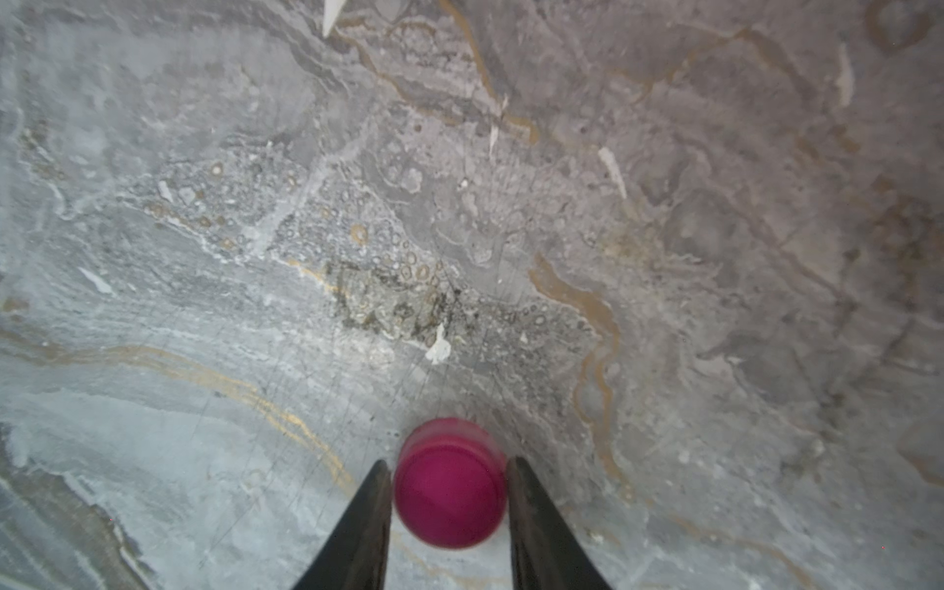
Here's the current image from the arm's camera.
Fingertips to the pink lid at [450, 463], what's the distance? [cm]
1.2 cm.
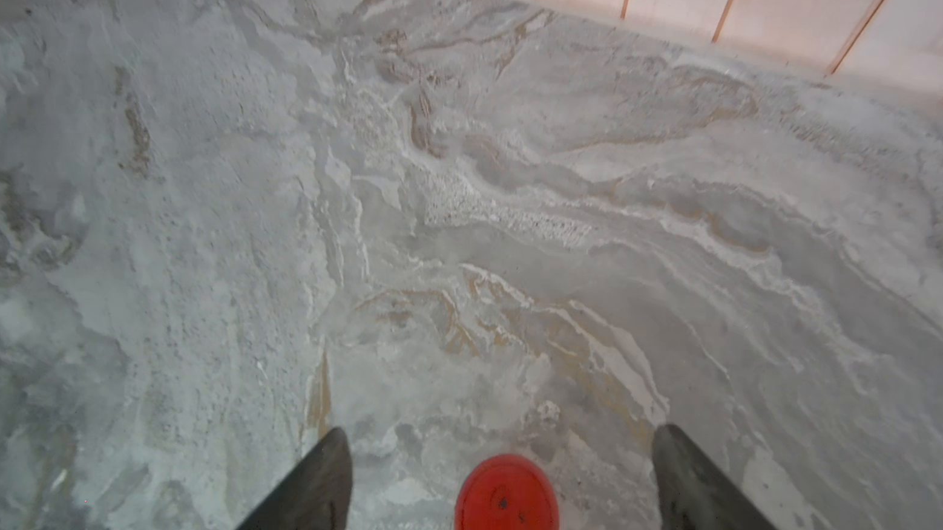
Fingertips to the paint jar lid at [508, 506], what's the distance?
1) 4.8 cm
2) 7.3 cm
1
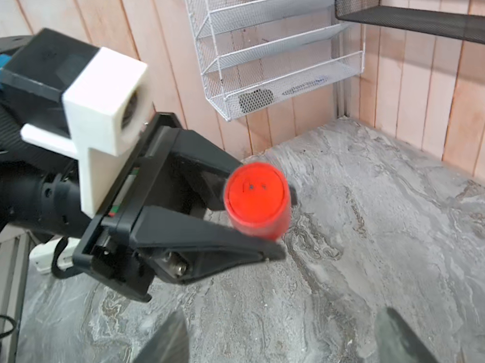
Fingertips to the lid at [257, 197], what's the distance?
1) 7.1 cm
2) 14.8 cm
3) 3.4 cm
1
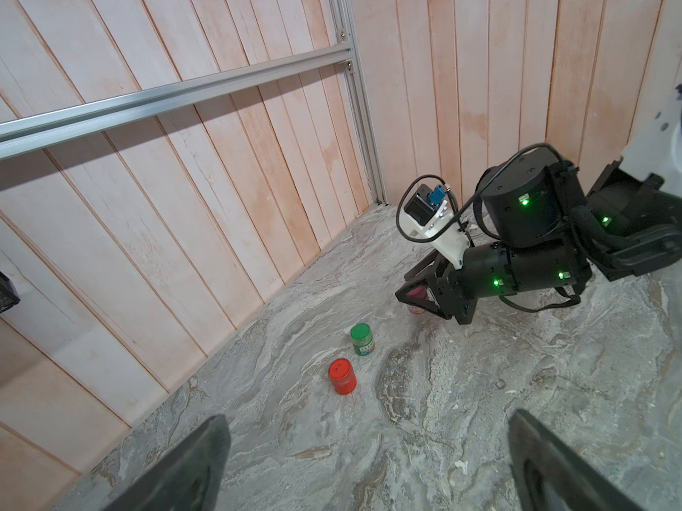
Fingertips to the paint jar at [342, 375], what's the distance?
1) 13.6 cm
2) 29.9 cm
2
